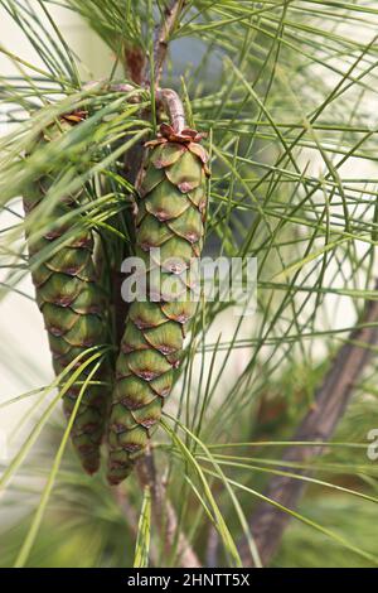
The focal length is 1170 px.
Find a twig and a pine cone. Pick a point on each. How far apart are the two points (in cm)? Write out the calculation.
Twig: at (165, 514), depth ≈ 48.8 cm
Pine cone: at (164, 304), depth ≈ 40.1 cm
Offset across the image ≈ 8.8 cm
Depth offset = 48.8 - 40.1 = 8.7 cm
Total distance = √(offset across the image² + depth offset²) = √(8.8² + 8.7²) = 12.4 cm
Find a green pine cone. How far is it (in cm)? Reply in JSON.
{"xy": [69, 308], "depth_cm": 41.2}
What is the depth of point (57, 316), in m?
0.41
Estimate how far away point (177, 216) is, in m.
0.39
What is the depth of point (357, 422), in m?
0.62
